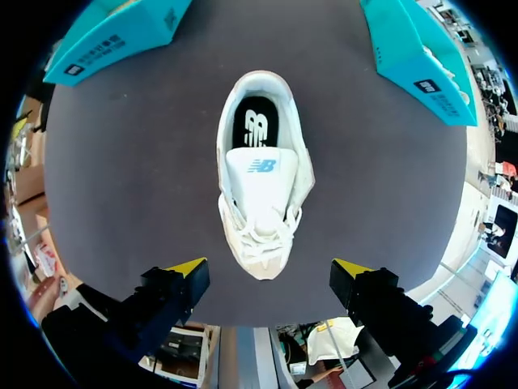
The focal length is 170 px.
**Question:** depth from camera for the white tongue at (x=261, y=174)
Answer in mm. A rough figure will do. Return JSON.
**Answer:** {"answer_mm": 165}

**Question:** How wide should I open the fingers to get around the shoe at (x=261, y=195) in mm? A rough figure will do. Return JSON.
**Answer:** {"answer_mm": 92}

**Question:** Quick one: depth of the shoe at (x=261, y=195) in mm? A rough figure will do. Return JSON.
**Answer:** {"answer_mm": 176}

